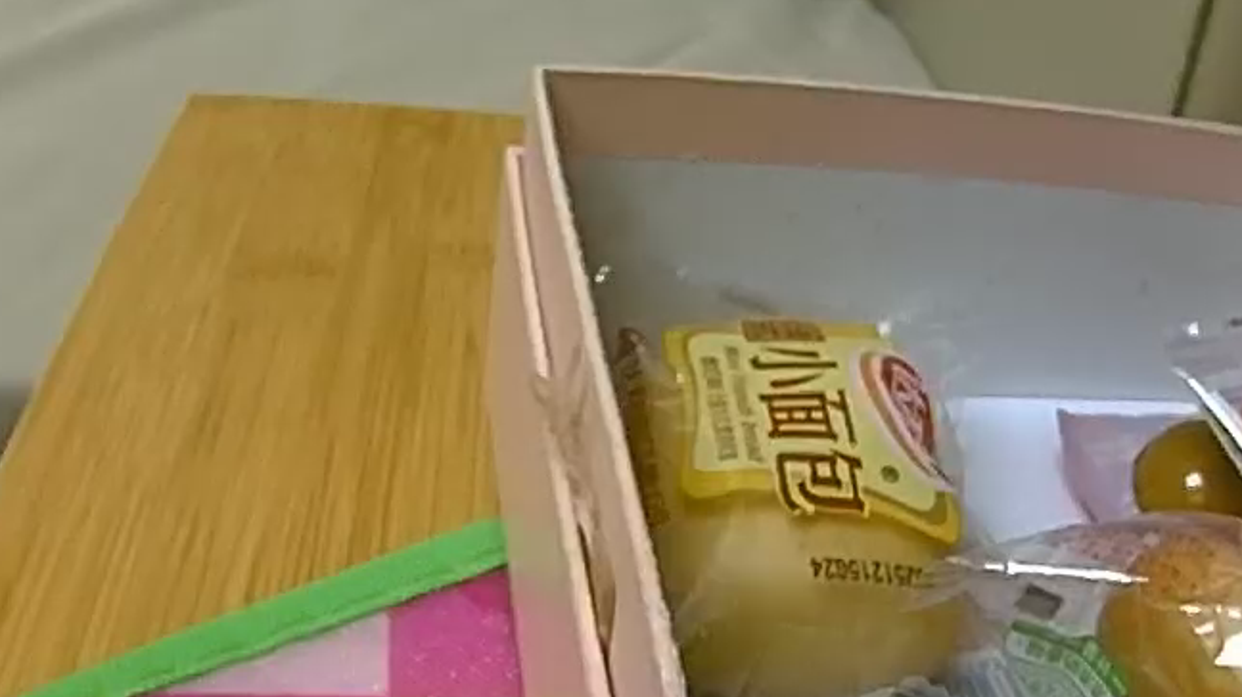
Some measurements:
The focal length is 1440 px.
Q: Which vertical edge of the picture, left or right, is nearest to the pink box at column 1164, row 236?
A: Right
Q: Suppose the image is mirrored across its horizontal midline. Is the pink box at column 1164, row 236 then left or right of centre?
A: Right
